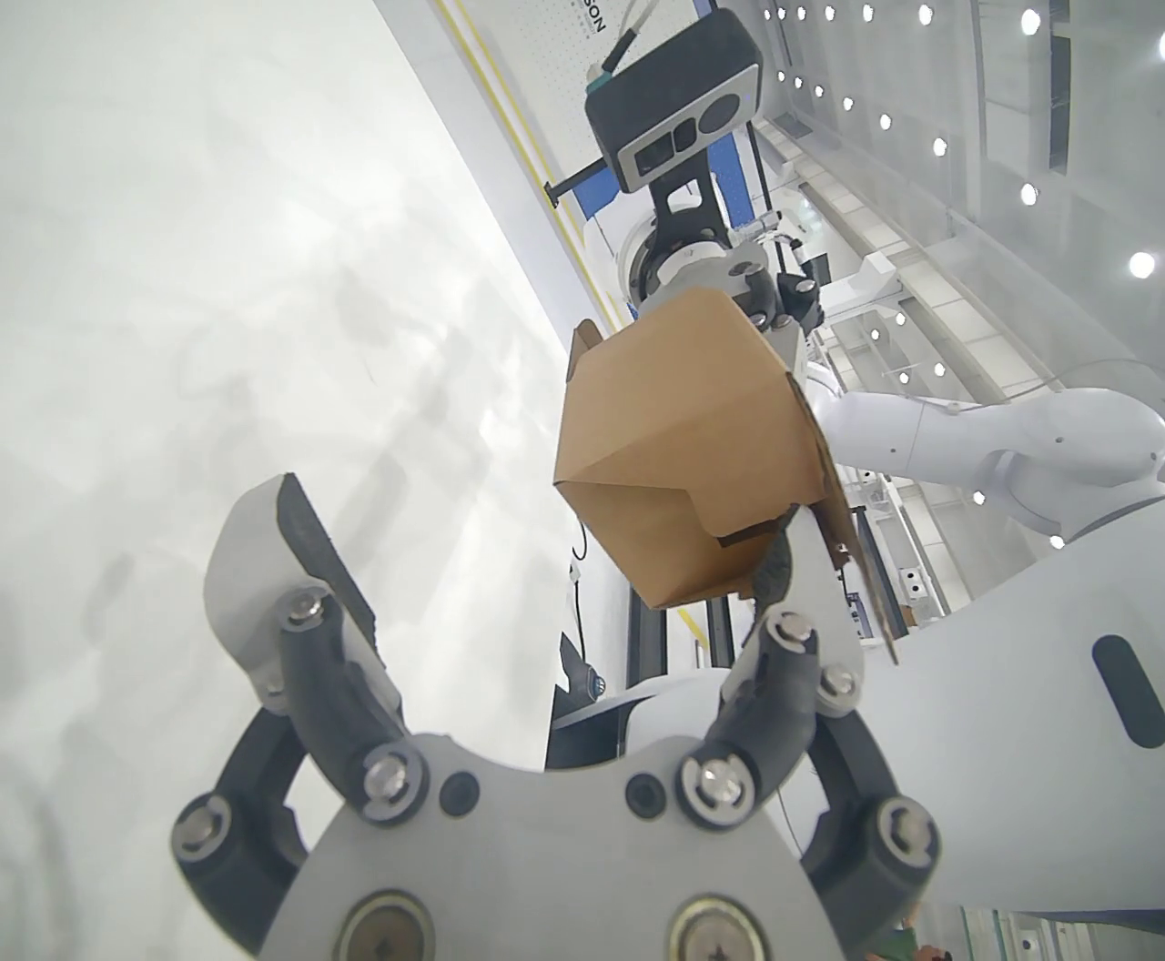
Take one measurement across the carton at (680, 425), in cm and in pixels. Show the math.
True span: about 11.2 cm
Edge pixels: (647, 314), (730, 592)
Span in pixels = sqrt((730 - 647)^2 + (592 - 314)^2) = 290 px
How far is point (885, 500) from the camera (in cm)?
454.2
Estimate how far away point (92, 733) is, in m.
0.132
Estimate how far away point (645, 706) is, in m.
0.560
